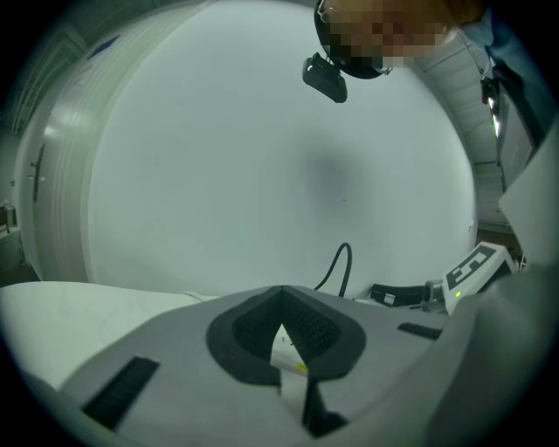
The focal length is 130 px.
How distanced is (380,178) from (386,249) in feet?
0.649

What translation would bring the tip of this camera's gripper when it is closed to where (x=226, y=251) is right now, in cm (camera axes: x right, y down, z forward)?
(-11.4, 0.2, 14.0)

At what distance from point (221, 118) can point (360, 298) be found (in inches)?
22.56

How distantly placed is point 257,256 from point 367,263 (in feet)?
0.944

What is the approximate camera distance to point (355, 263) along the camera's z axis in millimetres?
301

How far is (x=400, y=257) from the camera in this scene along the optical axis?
32.9cm

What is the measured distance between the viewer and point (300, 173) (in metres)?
0.248

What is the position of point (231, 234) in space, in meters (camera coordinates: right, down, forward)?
(-0.093, 0.021, 0.246)

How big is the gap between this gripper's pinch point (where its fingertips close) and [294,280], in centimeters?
19.0

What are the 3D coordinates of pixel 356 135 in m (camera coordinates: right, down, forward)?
(0.182, -0.208, 0.253)

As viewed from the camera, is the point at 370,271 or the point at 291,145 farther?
the point at 370,271

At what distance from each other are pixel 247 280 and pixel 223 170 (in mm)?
228

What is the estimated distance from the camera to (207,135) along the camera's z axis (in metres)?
0.207

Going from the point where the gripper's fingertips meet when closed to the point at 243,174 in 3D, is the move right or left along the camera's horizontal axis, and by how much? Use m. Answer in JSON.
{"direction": "left", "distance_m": 0.076}

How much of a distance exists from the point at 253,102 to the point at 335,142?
0.192 m

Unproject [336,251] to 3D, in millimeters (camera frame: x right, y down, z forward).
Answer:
(131, 64, 287)

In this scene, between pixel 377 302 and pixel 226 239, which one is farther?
pixel 377 302

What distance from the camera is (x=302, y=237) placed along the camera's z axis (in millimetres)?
270

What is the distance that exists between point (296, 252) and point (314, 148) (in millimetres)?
220

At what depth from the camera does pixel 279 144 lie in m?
0.232

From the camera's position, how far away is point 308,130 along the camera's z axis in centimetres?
23.6

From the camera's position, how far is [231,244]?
24.9 centimetres

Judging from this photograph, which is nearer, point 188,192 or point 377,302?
point 188,192

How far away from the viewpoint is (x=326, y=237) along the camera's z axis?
27.8 centimetres

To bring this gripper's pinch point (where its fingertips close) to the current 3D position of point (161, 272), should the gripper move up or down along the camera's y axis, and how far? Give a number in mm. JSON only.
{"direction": "down", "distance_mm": 60}
